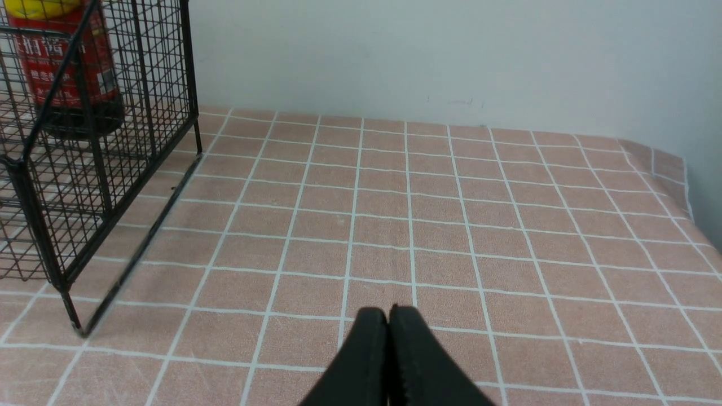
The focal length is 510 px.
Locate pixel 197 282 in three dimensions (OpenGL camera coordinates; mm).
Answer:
(-134, -54, -392)

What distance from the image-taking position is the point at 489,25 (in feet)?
1.869

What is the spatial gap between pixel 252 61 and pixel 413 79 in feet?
0.625

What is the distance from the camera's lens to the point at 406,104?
2.067ft

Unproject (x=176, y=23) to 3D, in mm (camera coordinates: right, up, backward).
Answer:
(-189, 183, -500)

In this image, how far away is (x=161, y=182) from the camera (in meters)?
0.495

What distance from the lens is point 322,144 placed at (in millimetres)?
582

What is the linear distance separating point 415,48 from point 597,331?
36.4 cm

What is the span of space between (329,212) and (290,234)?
0.156 ft

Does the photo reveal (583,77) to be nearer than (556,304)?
No

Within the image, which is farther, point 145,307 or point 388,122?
point 388,122

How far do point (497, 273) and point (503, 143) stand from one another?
0.783ft

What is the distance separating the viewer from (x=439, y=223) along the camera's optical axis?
47.8 cm

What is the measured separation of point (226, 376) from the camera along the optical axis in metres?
0.327

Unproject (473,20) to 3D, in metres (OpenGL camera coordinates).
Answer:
(0.112, 0.212, -0.567)

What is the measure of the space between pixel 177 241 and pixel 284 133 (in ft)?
0.691

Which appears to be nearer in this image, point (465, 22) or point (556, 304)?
point (556, 304)

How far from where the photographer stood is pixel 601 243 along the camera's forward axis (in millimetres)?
472

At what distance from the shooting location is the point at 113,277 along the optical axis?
1.274ft

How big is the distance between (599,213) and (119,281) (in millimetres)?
438

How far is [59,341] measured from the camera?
13.32 inches
